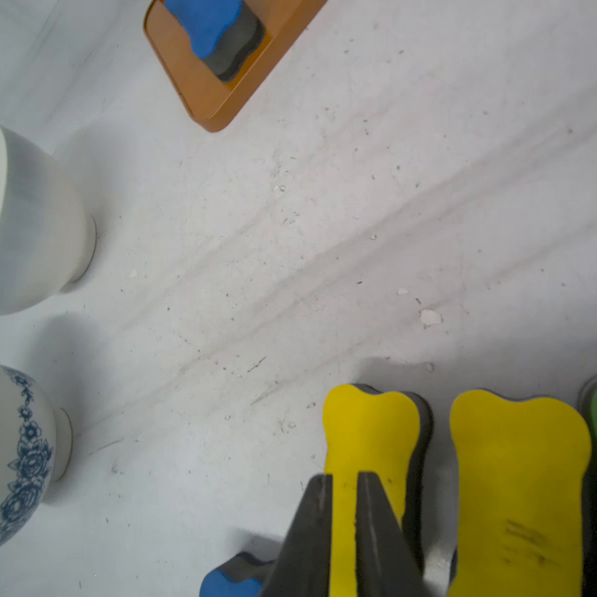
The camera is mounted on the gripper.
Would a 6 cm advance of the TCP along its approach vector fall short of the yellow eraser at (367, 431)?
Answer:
nope
